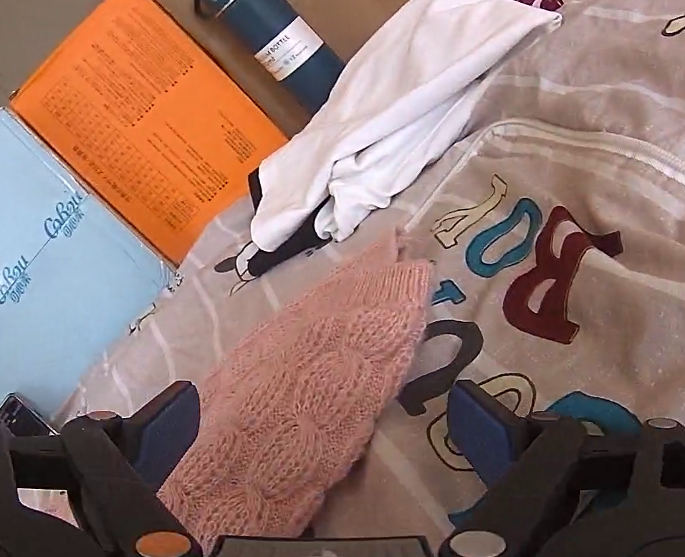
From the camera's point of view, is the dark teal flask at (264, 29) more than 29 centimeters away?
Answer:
Yep
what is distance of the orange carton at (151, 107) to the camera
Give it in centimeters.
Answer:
It's 54.4 centimeters away.
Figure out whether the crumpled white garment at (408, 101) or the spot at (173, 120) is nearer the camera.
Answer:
The crumpled white garment at (408, 101), I think.
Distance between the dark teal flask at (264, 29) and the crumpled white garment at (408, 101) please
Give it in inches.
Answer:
10.6 inches or so.
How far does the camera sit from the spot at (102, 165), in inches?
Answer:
Roughly 21.5 inches from the viewpoint.
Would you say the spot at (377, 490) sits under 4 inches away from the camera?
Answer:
Nope
